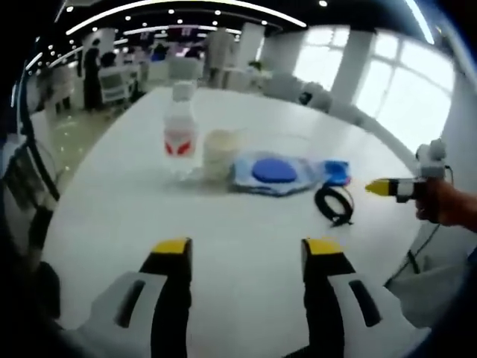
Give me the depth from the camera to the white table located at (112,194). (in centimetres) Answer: Roughly 21.0 cm.
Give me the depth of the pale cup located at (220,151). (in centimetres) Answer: Roughly 25.3 cm.
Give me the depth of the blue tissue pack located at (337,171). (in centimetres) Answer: Roughly 40.5 cm.
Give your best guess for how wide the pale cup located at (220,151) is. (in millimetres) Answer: Roughly 55 mm.
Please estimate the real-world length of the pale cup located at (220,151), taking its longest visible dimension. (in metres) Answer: Roughly 0.097 m.
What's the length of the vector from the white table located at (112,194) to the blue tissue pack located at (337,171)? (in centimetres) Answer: Roughly 54.6 cm.
